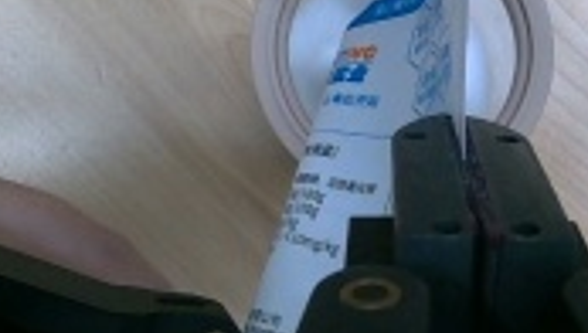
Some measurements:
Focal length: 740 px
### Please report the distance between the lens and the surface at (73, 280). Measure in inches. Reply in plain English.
Estimated at 5.6 inches.

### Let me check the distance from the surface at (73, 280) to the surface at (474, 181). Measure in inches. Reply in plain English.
Looks like 3.2 inches.

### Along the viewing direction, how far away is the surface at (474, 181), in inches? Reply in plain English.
Its depth is about 3.7 inches.

